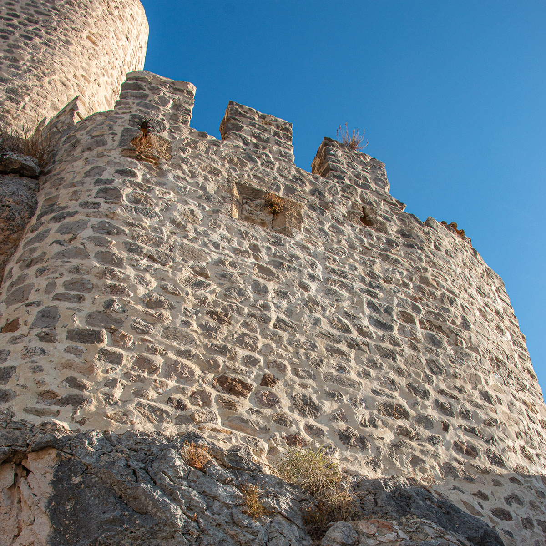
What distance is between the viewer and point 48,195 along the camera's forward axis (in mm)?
4301

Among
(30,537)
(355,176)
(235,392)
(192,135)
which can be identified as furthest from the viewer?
(355,176)

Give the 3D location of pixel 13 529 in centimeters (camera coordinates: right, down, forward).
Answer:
(-117, 116, 245)

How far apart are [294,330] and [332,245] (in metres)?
1.19

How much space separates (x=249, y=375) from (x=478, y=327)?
2.86m

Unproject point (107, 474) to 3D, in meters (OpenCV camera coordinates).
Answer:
(-0.80, 0.98, 2.63)

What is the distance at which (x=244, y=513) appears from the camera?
277 centimetres

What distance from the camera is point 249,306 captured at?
4.00 metres

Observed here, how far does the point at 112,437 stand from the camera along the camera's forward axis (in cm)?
284

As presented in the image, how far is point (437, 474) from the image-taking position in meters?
3.90

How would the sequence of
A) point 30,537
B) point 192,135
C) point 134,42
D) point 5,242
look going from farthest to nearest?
point 134,42
point 192,135
point 5,242
point 30,537

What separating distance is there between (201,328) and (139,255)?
0.69 m

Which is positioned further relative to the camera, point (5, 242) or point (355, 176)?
point (355, 176)

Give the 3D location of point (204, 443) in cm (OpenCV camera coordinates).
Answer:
(-38, 96, 306)

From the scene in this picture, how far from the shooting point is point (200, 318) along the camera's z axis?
3711 mm

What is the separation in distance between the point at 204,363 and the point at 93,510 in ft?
3.92

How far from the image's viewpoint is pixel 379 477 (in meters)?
3.60

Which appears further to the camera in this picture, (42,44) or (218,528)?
(42,44)

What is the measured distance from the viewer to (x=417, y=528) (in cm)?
294

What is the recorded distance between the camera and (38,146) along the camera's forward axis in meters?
4.92

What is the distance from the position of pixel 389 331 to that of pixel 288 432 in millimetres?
1546

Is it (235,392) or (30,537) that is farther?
(235,392)

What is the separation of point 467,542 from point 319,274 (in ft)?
7.43
